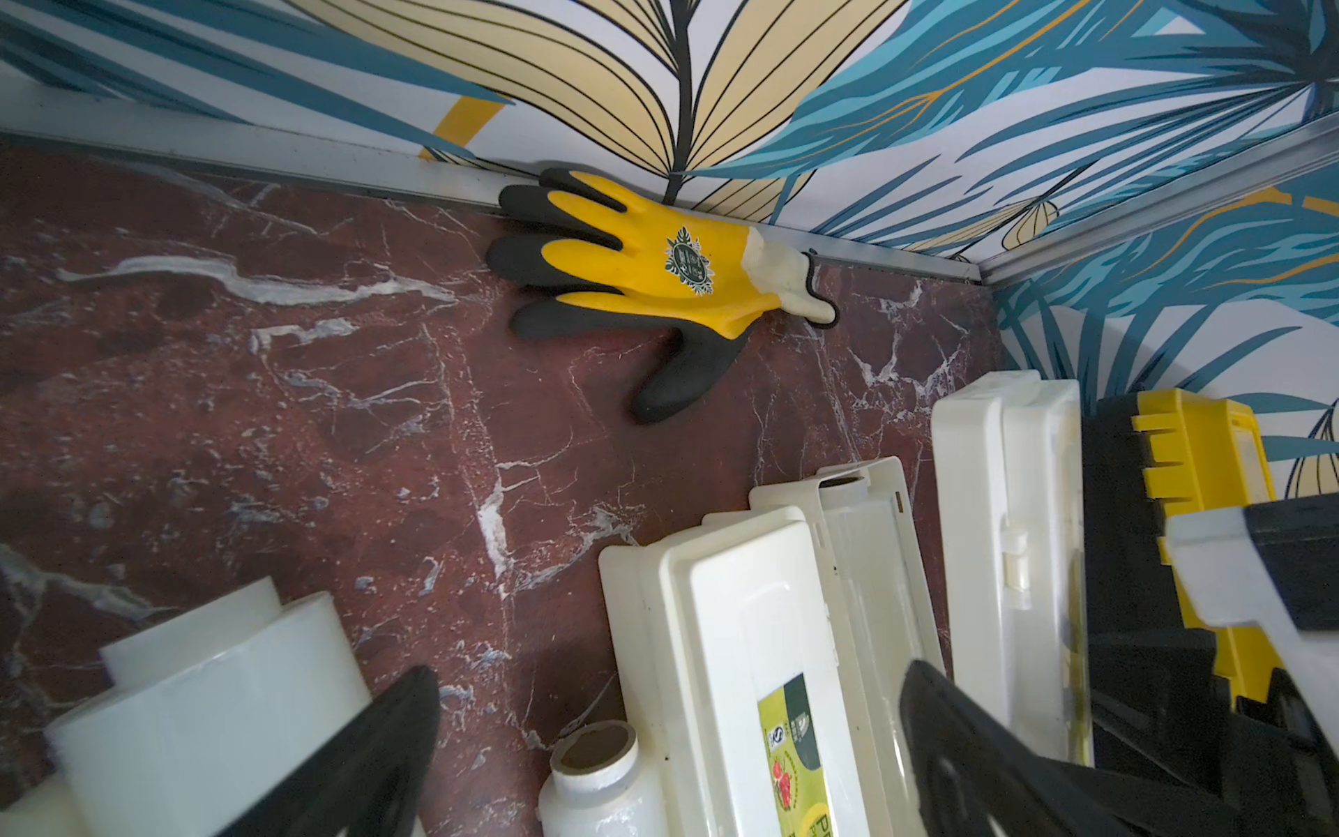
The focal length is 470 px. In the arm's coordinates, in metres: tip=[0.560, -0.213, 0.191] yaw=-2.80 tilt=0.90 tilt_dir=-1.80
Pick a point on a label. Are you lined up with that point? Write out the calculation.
Label: at (783, 710)
Going straight down, the gripper lands at: (476, 602)
Offset right in the image: about 0.109 m
Offset up in the image: about -0.039 m
Image right, in the arm's axes = (cos(yaw), sin(yaw)) = (cos(-2.80), sin(-2.80)) = (-0.942, -0.335)
Image up, in the arm's axes = (-sin(yaw), cos(yaw)) = (0.335, -0.942)
Move = offset right * image right + offset up * image up = 0.109 * (-0.942, -0.335) + (-0.039) * (0.335, -0.942) = (-0.116, 0.000) m
Goal = tip + move = (0.560, -0.213) + (-0.116, 0.000) = (0.444, -0.213) m
Distance to move = sqrt((-0.116)^2 + 0.000^2) = 0.116 m
Lined up (within 0.02 m)? 0.116 >= 0.02, so no
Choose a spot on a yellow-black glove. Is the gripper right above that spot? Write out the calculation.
Yellow-black glove: at (644, 266)
Going straight down, the gripper lands at: (476, 602)
Offset right in the image: about 0.073 m
Offset up in the image: about 0.179 m
Image right, in the arm's axes = (cos(yaw), sin(yaw)) = (cos(-2.80), sin(-2.80)) = (-0.942, -0.335)
Image up, in the arm's axes = (-sin(yaw), cos(yaw)) = (0.335, -0.942)
Move = offset right * image right + offset up * image up = 0.073 * (-0.942, -0.335) + 0.179 * (0.335, -0.942) = (-0.009, -0.193) m
Goal = tip + move = (0.560, -0.213) + (-0.009, -0.193) = (0.551, -0.406) m
Distance to move = sqrt((-0.009)^2 + (-0.193)^2) = 0.193 m
Lined up (within 0.02 m)? 0.193 >= 0.02, so no
